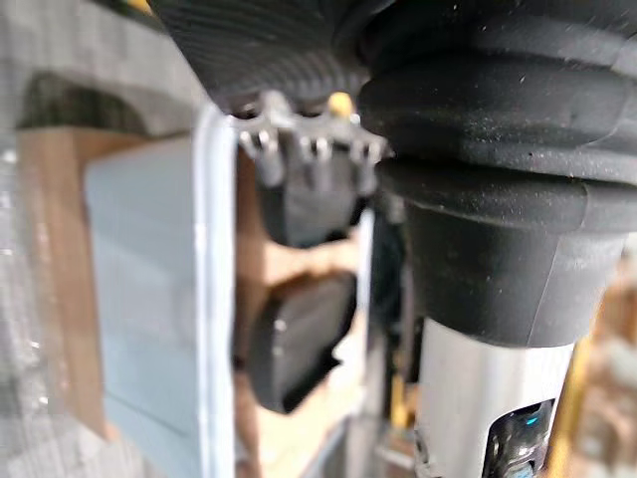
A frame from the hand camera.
- Depth reading at pixel (418, 272)? (Unit: centimetres)
- It's roughly 8.7 cm from the lens.
- What's nearer the camera in this picture, pixel (36, 238) or pixel (433, 244)?
- Pixel (433, 244), it seems.
- Estimate the distance between the camera and pixel (45, 79). (Unit: centimetres)
- Pixel (45, 79) sits about 50.8 cm away.
- In terms of depth, which comes first from the camera: pixel (551, 356) or pixel (66, 443)?
- Pixel (551, 356) is in front.
- Where along the depth axis is pixel (438, 257), counting from the camera? (Unit: centimetres)
- About 7.8 cm.
